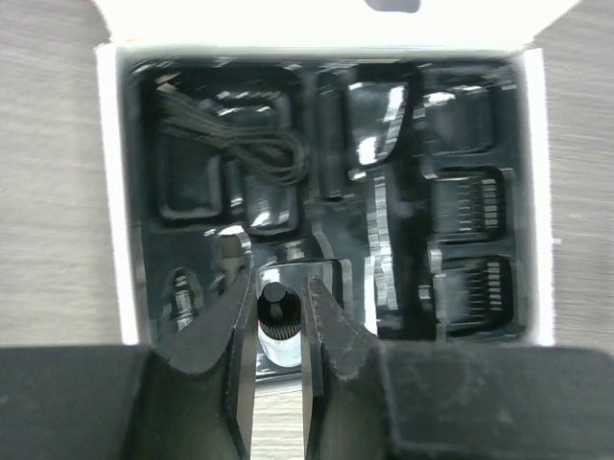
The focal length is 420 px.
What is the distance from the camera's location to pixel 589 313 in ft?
1.216

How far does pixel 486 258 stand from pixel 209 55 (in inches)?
8.66

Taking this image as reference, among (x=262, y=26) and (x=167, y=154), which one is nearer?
(x=262, y=26)

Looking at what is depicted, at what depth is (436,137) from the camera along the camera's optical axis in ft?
0.930

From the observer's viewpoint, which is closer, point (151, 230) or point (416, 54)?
point (151, 230)

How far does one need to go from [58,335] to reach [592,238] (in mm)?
431

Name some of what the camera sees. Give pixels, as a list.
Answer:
- tiny bottle [278, 331]
- coiled cable [256, 148]

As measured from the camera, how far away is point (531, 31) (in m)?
0.271

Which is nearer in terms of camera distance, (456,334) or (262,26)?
(262,26)

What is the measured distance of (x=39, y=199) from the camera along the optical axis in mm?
262

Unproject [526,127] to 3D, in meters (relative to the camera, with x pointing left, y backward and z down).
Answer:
(-0.146, -0.284, -0.068)

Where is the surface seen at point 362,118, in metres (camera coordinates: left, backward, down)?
(-0.036, -0.276, -0.074)

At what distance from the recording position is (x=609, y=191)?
1.221 feet

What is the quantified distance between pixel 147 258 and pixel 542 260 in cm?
25.5

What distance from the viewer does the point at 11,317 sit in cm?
26.0

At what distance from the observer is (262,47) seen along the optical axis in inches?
9.39

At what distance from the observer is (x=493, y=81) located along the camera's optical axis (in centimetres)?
28.1

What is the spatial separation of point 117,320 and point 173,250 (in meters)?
0.085
